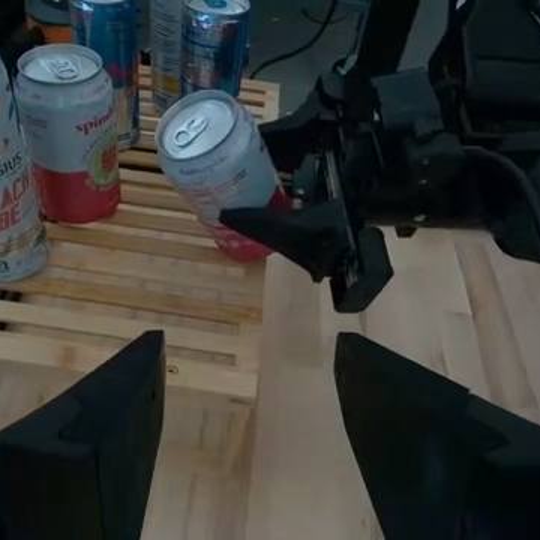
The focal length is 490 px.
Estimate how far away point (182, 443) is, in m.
0.452
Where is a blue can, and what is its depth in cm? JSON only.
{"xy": [203, 75], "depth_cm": 40.5}
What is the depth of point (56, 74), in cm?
31.5
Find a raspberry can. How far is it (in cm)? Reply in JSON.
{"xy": [62, 83], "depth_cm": 31.1}
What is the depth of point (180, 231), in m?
0.394
